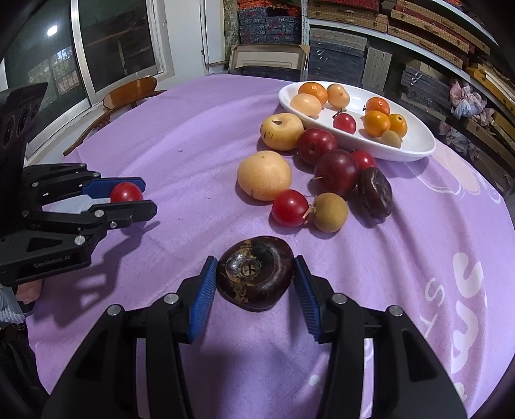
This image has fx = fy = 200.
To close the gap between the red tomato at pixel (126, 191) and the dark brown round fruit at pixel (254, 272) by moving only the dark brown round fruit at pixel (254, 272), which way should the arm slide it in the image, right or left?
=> Left
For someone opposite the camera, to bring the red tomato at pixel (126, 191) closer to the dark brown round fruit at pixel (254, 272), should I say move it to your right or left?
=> Left
